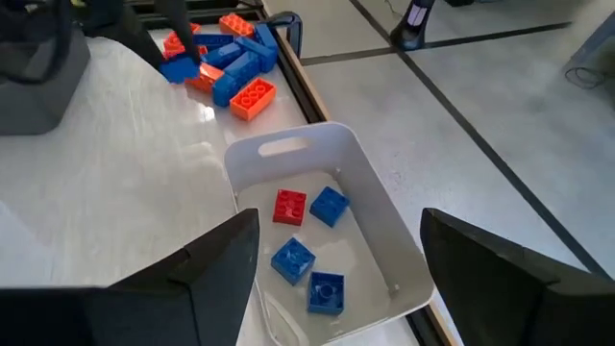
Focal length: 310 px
In the photo, the red block at pixel (289, 210) is found to the left of the gripper.
The lateral and vertical move bringing the gripper in line with the blue block at pixel (293, 259) is 2.5 centimetres left and 12.8 centimetres down.
Relative to the gripper's fingertips, the white tray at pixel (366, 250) is positioned 5.2 centimetres right, 14.0 centimetres down and 19.0 centimetres forward.
The red block at pixel (289, 210) lies ahead of the gripper tips, along the gripper axis, by 20.7 centimetres.
